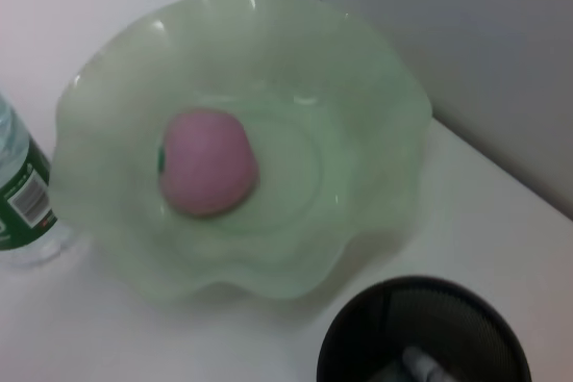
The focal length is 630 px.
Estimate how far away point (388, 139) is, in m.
0.388
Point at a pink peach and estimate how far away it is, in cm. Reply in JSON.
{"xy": [206, 161], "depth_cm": 36.0}
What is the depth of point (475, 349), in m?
0.278
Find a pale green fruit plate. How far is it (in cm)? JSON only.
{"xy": [378, 112], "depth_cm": 39.9}
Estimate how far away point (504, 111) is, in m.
0.384
